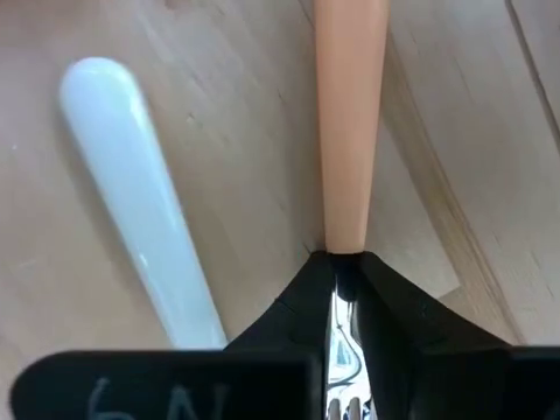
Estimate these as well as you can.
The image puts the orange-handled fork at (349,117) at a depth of 0.09 m.
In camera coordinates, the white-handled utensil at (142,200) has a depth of 0.10 m.
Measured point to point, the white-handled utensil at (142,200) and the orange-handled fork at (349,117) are 0.05 m apart.
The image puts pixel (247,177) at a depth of 0.10 m.
